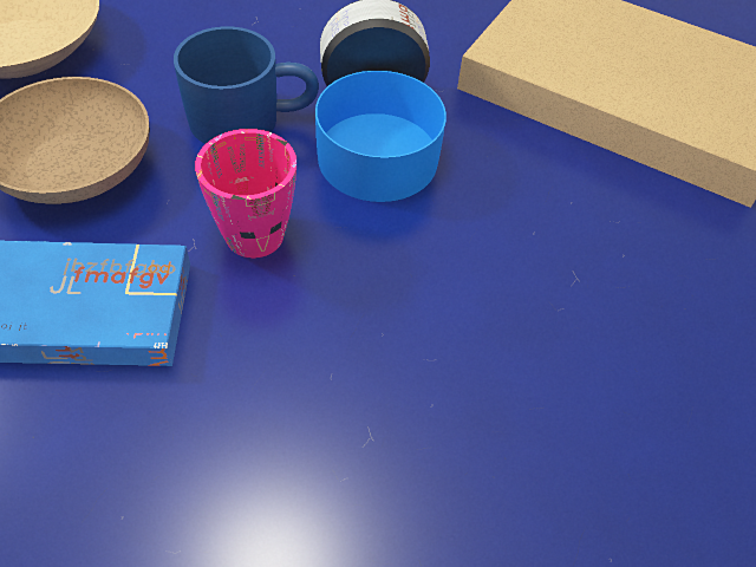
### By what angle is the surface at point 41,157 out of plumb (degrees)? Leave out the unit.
90

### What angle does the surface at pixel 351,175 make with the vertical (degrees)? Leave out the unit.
1

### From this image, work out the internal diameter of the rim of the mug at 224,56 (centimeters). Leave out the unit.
6.8

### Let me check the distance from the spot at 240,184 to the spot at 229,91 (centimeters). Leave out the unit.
7.2

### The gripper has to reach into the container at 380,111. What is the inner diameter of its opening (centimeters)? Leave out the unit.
9.3

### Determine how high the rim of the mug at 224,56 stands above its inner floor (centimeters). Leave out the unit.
5.6

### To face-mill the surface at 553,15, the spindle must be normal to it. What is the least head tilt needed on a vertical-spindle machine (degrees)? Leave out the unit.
0

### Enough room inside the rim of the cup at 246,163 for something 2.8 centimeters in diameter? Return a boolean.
true

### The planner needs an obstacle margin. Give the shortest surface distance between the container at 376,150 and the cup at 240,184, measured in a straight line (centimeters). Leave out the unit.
4.3

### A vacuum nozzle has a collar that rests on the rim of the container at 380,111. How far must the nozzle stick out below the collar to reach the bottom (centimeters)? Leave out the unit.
4.1

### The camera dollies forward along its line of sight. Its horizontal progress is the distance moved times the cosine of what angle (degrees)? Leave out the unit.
53

